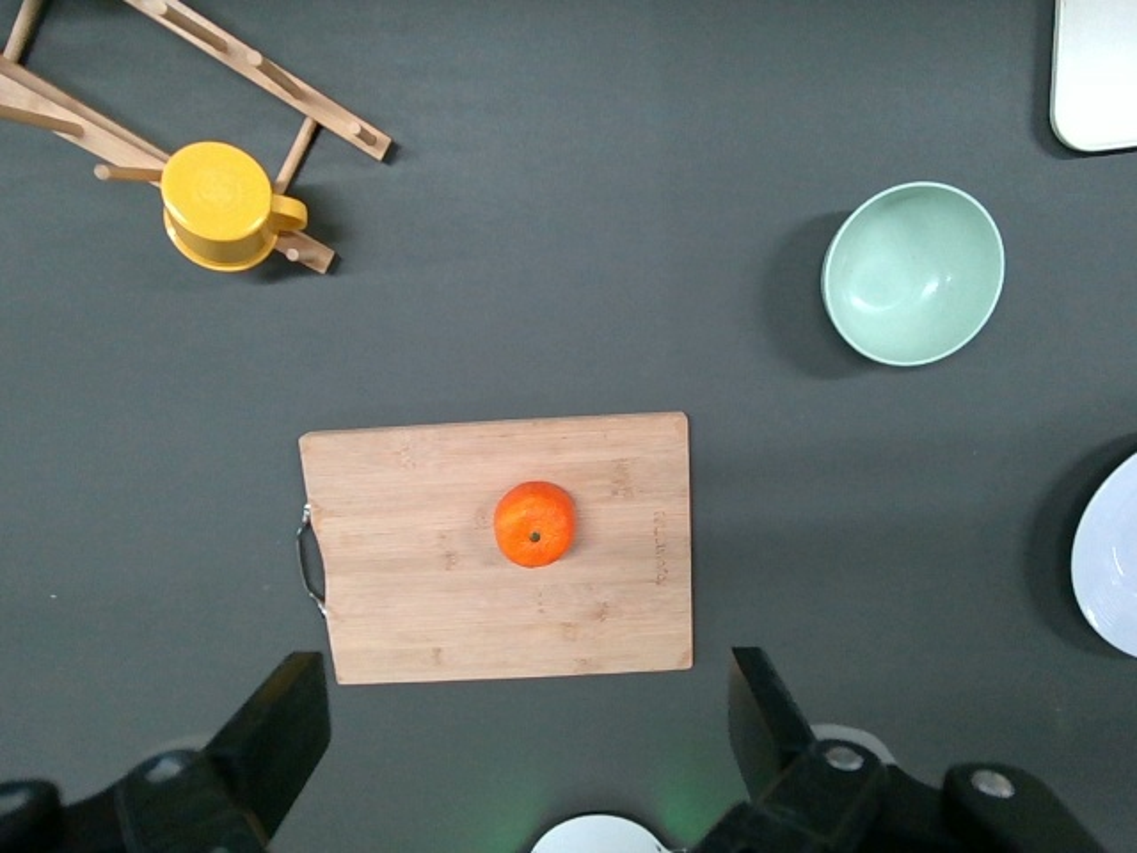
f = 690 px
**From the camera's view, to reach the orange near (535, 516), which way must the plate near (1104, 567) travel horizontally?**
left

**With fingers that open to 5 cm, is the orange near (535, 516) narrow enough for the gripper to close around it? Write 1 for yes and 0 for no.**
0

